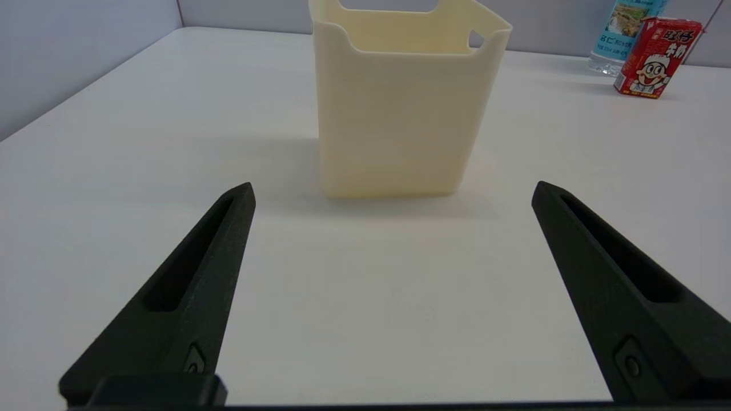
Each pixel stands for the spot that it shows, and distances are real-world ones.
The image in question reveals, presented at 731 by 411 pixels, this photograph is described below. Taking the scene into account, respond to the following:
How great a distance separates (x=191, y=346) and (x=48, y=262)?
214 mm

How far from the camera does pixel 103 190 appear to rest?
27.1 cm

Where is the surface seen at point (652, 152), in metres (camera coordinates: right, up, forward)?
(0.283, 0.059, 0.366)

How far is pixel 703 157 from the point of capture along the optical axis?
36.4 cm

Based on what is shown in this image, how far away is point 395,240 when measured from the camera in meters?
0.251

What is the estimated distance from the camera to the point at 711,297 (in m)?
0.228

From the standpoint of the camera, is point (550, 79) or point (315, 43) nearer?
point (315, 43)

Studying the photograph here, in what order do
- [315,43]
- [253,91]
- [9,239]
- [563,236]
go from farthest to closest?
[253,91] > [9,239] > [315,43] > [563,236]

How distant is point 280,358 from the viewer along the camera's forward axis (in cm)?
18.2

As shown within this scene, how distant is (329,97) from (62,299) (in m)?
0.187

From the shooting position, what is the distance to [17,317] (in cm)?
19.0

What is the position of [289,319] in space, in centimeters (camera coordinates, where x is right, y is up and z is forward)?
(-4.4, -5.9, 19.9)

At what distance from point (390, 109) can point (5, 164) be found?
0.307m

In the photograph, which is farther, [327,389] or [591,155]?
[591,155]

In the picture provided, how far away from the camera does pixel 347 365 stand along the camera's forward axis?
0.596 ft

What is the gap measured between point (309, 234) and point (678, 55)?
50.8 cm

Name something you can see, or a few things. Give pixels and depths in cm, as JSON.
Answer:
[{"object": "cream bin", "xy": [399, 103], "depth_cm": 22.6}]

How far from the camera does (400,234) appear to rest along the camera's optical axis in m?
0.254
